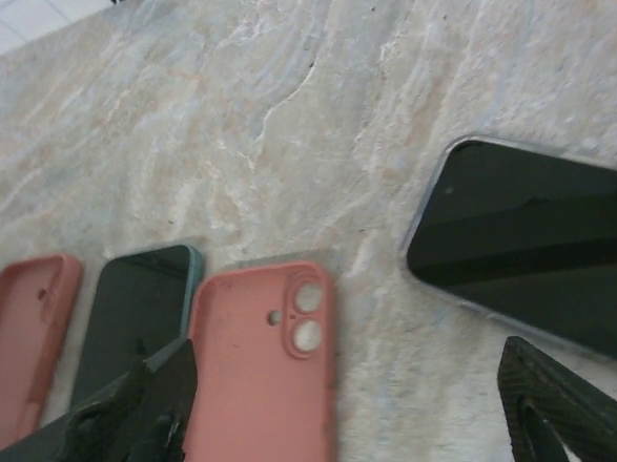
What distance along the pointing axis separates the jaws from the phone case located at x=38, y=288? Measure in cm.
14.4 cm more.
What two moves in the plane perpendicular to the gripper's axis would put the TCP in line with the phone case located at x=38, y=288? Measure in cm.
You'd move 20.1 cm left and 8.9 cm down.
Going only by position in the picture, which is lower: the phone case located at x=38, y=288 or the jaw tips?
In the picture, the jaw tips appear lower than the phone case located at x=38, y=288.
